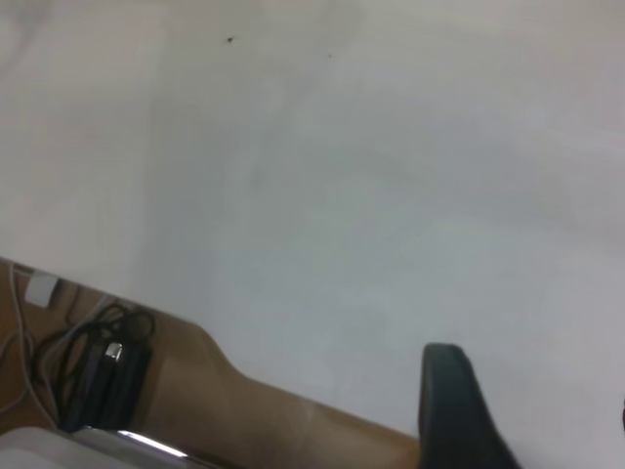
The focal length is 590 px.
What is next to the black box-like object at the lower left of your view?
Tangled cables are next to it.
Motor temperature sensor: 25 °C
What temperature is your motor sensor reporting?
25 °C
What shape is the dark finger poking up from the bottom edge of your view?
It is long and narrow with a blunt, rounded tip.
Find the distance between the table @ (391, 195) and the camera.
18.4 in
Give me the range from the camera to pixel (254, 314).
17.8 in
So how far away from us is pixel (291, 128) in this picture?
19.4 in
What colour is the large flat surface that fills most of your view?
White
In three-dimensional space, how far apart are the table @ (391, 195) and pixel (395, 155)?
1.4 in
